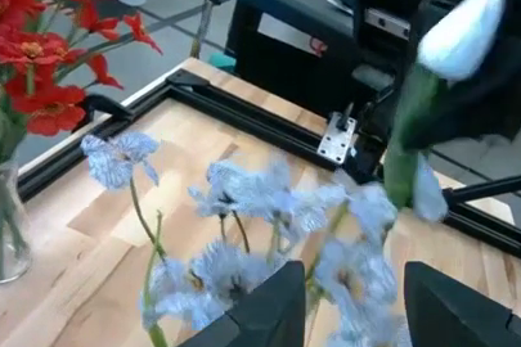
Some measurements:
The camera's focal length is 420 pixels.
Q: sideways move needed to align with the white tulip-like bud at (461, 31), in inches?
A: right by 2.3 in
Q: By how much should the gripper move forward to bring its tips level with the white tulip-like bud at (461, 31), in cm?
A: 12.5 cm
